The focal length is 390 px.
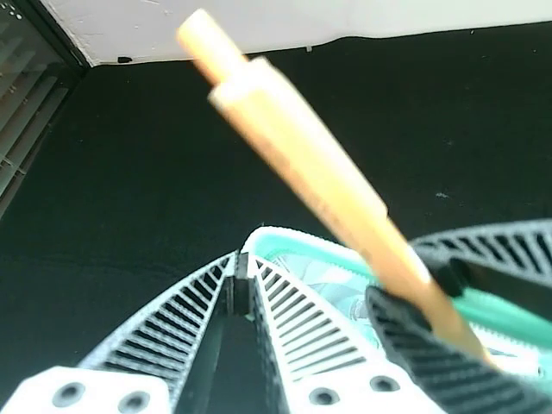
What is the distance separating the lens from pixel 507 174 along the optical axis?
1.172ft

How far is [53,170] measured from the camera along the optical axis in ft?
1.629

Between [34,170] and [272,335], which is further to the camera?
[34,170]

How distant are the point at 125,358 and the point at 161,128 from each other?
44.0cm

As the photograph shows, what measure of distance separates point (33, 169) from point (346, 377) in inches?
21.34

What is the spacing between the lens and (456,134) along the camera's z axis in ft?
1.279

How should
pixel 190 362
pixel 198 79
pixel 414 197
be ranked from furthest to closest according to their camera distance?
pixel 198 79 → pixel 414 197 → pixel 190 362

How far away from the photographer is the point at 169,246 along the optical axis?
410 millimetres

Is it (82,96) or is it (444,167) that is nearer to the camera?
(444,167)

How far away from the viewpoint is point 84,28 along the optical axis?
1.962ft

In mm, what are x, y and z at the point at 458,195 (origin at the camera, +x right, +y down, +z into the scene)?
(167, -10, 359)

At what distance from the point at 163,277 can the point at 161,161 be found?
0.146 m

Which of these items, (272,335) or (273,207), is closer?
(272,335)

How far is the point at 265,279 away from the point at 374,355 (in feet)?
0.143

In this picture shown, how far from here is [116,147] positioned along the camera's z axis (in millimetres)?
495

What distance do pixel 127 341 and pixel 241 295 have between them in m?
0.043

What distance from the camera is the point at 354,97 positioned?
0.443 meters

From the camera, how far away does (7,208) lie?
0.483 m

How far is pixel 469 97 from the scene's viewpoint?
406 mm

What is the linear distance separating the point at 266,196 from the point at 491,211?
210 millimetres

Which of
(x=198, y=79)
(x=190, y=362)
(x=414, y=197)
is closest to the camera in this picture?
(x=190, y=362)

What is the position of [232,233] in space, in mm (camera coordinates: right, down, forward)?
(-45, 27, 399)

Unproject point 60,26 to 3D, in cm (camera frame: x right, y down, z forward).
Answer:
(-33.0, -27.6, 59.8)
